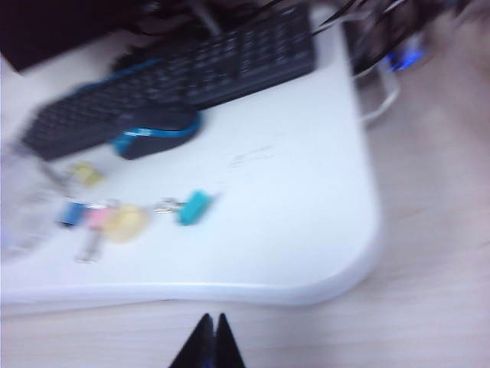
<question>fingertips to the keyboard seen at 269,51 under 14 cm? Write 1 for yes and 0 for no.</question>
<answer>0</answer>
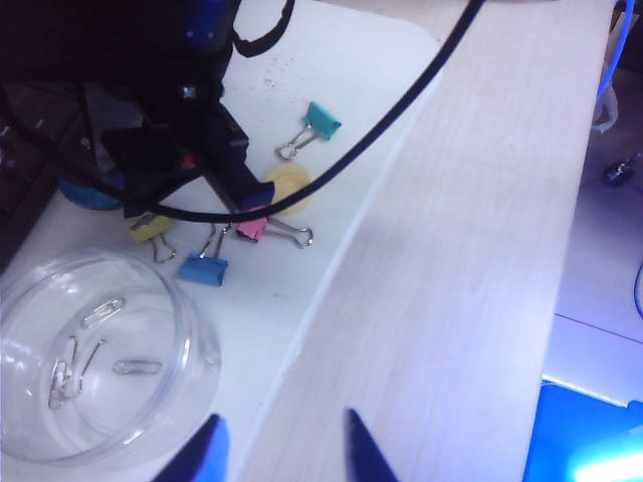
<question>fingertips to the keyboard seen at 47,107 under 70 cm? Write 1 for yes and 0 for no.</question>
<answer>1</answer>
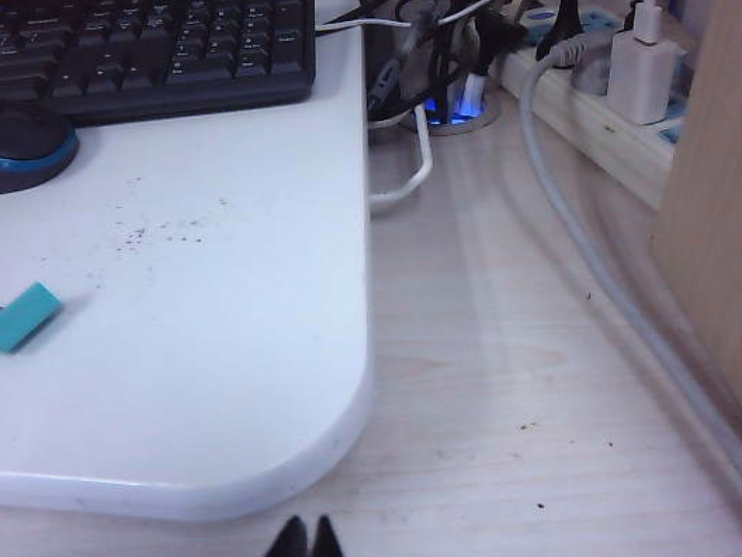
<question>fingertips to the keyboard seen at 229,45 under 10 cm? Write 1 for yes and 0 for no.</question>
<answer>0</answer>
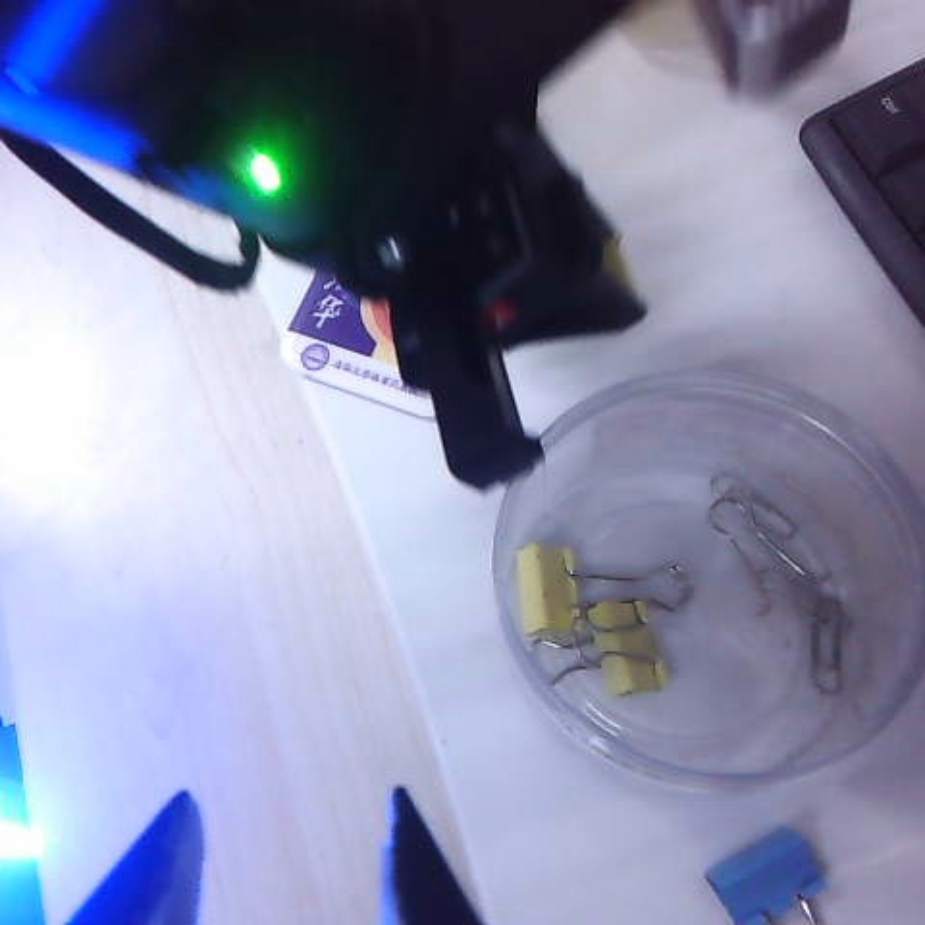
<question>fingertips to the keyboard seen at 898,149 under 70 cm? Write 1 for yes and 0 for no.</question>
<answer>1</answer>
